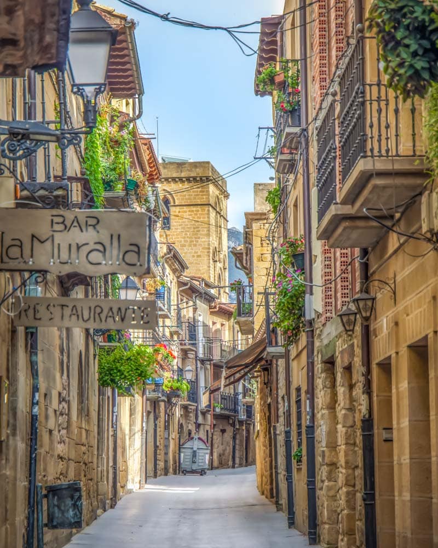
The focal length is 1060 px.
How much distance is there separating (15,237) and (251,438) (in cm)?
7172

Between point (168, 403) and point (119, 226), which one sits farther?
point (168, 403)

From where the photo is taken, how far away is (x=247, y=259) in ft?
140

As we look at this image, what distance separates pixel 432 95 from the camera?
7473mm

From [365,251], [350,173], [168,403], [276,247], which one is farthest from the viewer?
[168,403]

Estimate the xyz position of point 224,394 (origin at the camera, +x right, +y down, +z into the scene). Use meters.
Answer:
(0.35, 8.22, 71.94)

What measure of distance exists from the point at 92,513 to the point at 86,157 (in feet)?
23.5

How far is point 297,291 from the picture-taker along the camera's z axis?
17625 millimetres

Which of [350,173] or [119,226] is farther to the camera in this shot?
[350,173]

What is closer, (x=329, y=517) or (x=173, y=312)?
(x=329, y=517)

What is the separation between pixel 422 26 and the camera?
23.2ft

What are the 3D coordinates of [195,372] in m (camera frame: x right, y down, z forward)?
(-1.46, 6.04, 64.94)

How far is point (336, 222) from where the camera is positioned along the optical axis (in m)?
10.2

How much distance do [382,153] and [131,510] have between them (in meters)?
17.2

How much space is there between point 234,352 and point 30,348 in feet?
199

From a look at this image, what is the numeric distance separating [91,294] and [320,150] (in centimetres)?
971

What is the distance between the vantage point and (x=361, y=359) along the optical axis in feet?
39.3

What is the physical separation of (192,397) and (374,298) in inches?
2083

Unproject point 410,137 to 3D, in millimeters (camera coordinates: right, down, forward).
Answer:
(1621, -1150, 8922)

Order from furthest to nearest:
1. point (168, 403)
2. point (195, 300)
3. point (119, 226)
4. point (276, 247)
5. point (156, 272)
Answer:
point (195, 300)
point (168, 403)
point (156, 272)
point (276, 247)
point (119, 226)

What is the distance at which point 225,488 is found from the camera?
3541 cm

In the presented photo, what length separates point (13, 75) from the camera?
22.1ft

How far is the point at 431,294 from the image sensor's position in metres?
8.48
